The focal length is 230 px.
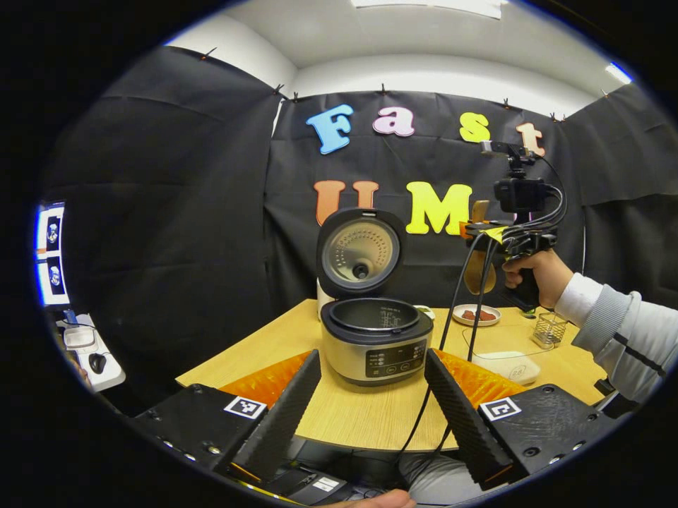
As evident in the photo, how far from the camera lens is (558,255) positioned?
726 mm

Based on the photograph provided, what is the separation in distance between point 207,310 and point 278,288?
1.287 ft

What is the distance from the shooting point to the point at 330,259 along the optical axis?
52.6cm

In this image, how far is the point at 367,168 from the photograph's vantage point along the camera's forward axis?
0.985m

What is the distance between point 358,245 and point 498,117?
120.0cm

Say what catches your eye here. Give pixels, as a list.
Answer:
- chopstick holder (551,329)

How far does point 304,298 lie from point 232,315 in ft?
1.201

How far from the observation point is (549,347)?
0.364 metres

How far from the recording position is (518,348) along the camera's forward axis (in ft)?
1.356

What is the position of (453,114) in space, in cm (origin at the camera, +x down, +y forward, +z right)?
(-87.0, 87.6, 56.4)

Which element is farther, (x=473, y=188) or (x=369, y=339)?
(x=473, y=188)

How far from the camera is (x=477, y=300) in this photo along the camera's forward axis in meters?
0.935

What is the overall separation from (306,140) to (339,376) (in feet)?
3.743

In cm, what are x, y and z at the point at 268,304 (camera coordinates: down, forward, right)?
(28.9, 109.8, -37.4)

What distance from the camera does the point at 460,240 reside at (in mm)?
937

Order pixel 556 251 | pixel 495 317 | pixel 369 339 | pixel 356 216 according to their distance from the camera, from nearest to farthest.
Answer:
1. pixel 369 339
2. pixel 356 216
3. pixel 495 317
4. pixel 556 251

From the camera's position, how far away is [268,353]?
1.719 ft

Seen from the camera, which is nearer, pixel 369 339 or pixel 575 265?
pixel 369 339
